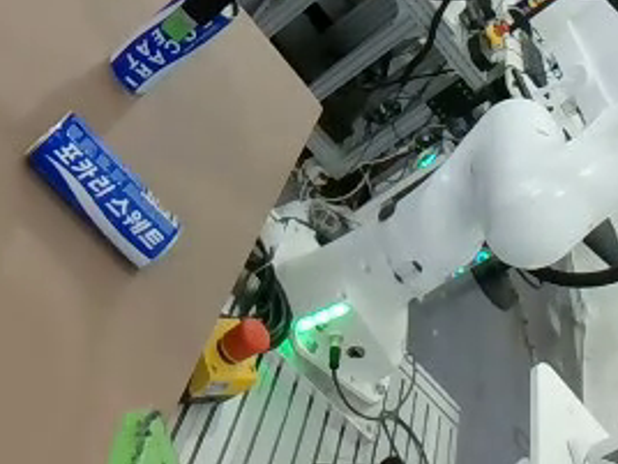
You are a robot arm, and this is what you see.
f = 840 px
Depth of the can located at [102, 188] from the viewer? No need to be exact.
approximately 64 cm
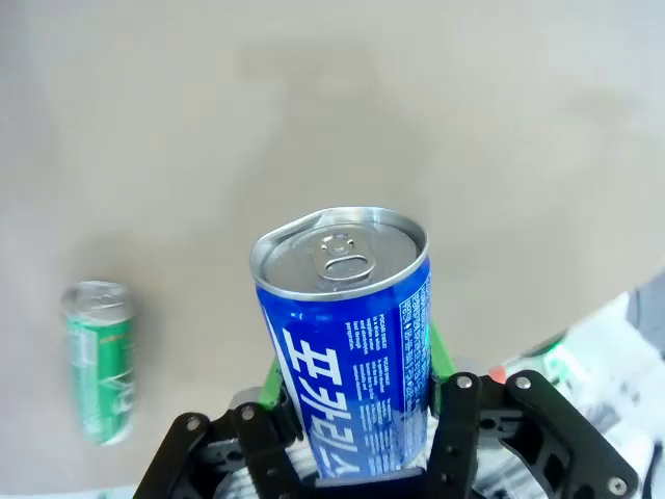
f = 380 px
Depth of the blue can located at [347, 384] from the viewer? No need to be exact.
approximately 10 cm
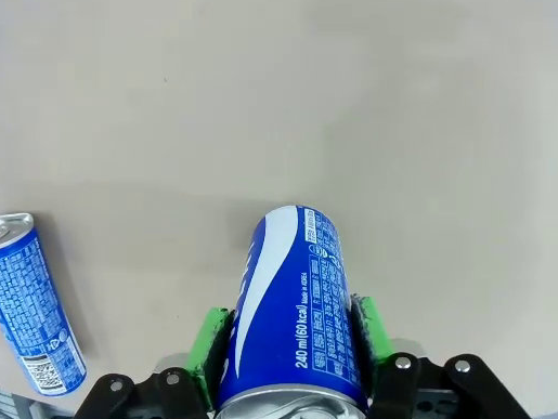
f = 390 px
Depth of the can located at [27, 302] from the viewer? No need to be exact.
approximately 22 cm
